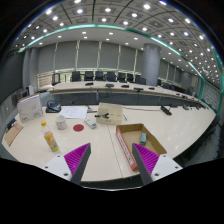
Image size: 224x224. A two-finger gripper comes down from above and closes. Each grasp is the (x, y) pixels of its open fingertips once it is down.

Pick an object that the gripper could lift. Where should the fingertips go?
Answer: [[39, 129], [50, 124]]

